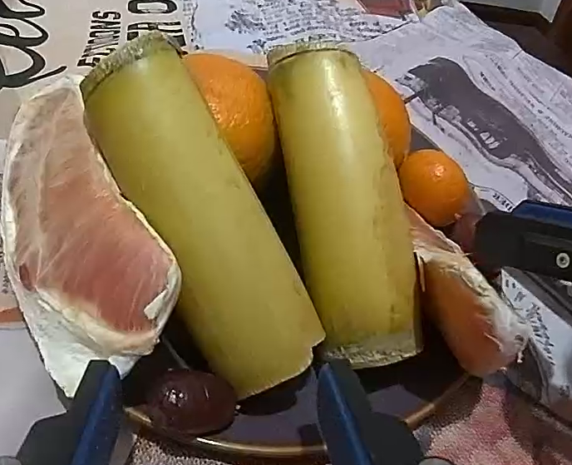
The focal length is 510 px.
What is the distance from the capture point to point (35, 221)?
144mm

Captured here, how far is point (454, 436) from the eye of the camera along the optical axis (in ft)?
0.533

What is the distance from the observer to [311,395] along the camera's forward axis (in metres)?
0.161

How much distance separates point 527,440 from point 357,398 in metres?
0.107

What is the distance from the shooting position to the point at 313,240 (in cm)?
16.3

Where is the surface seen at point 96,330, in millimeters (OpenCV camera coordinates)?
(-49, 26, 125)

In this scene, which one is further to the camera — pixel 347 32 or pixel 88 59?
pixel 347 32

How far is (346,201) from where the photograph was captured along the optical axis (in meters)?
0.159

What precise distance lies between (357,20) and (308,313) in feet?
1.044

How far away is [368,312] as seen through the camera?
0.154 meters

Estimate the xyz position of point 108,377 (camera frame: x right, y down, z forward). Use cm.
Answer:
(-3.8, 3.1, 10.3)

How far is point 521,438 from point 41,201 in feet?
0.612

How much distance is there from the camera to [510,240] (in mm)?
170

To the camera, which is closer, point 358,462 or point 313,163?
point 358,462

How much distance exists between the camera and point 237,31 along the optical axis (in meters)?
0.355

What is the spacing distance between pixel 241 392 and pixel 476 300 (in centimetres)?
7.1

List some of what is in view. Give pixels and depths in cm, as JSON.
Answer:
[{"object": "dark plate", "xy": [296, 439], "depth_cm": 14.2}, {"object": "dark red fruit", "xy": [189, 398], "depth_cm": 13.7}]

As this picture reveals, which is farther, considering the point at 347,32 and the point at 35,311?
the point at 347,32
